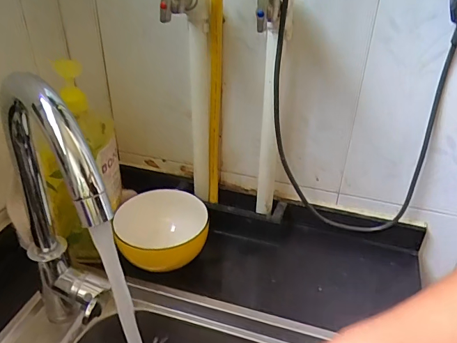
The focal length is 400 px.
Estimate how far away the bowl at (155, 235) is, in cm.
59.0
